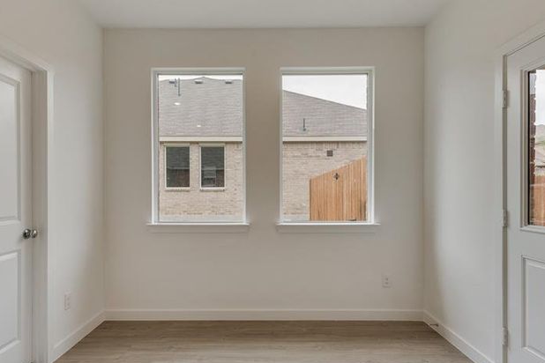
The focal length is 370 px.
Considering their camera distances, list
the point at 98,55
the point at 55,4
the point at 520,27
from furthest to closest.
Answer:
the point at 98,55
the point at 55,4
the point at 520,27

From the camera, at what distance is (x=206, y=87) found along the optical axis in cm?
352

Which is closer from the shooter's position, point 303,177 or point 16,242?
point 16,242

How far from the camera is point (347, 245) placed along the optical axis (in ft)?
11.2

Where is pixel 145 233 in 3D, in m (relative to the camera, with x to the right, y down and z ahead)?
(-1.19, 0.49, 3.40)

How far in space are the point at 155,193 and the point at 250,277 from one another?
1198 millimetres

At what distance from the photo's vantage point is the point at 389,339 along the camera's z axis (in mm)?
2940

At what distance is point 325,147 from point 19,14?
2512 millimetres

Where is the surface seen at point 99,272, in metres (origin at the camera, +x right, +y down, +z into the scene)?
(-1.58, 0.83, 3.28)

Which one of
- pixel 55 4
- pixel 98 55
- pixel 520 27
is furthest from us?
pixel 98 55

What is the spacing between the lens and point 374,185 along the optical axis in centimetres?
346

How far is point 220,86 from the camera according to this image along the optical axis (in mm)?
3516

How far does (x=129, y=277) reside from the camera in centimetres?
338

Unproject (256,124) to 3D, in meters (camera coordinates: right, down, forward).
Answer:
(-0.16, -0.52, 3.46)

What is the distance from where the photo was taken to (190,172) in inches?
138

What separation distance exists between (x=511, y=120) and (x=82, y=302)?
3.38m

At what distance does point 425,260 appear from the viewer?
3.42 metres

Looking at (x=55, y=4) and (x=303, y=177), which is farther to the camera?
(x=303, y=177)

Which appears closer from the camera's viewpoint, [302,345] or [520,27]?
[520,27]

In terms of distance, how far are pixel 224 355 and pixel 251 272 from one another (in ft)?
2.91

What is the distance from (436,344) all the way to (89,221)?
301cm

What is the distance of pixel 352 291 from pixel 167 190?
1.97 meters

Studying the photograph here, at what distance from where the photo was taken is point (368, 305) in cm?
340
